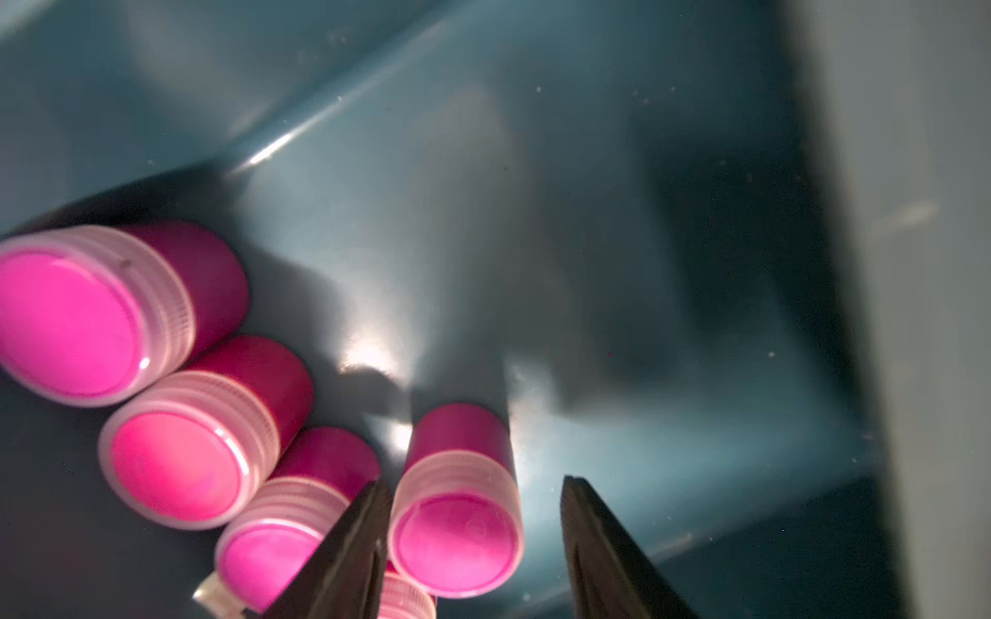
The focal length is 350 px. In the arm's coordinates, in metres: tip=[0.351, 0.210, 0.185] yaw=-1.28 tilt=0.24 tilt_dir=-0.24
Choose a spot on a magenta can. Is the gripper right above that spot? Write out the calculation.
Magenta can: at (115, 299)
Where the gripper would land: (484, 503)
Gap right in the image ≈ -0.092 m
Gap up in the image ≈ 0.053 m
Image right, in the arm's axes = (cos(yaw), sin(yaw)) = (cos(-1.28), sin(-1.28)) = (0.287, -0.958)
Image up, in the arm's axes = (-sin(yaw), cos(yaw)) = (0.958, 0.287)
Move = gap right · image right + gap up · image up = -0.092 · (0.287, -0.958) + 0.053 · (0.958, 0.287) = (0.024, 0.103) m
Goal = tip + move = (0.351, 0.210) + (0.024, 0.103) = (0.375, 0.313) m
Distance to move = √(0.024² + 0.103²) = 0.106 m
Lined up (within 0.02 m)? 0.106 ≥ 0.02, so no
